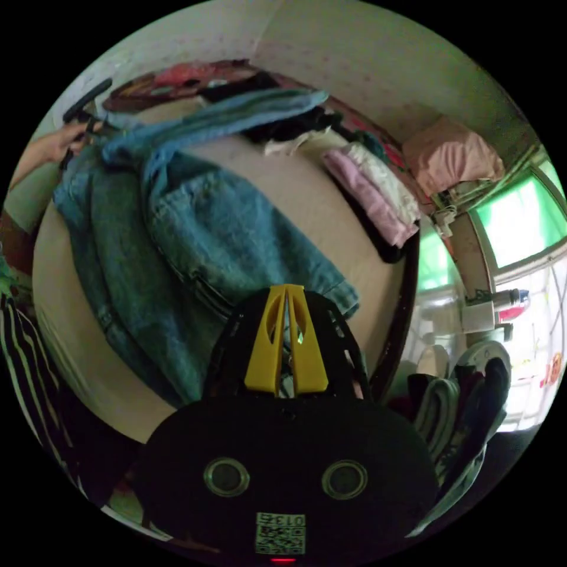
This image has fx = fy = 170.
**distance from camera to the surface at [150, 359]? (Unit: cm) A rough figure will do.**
roughly 14 centimeters

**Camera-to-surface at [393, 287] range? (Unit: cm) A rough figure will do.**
roughly 36 centimeters

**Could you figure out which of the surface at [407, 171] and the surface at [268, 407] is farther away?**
the surface at [407, 171]

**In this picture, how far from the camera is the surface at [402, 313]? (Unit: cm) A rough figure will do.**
roughly 32 centimeters

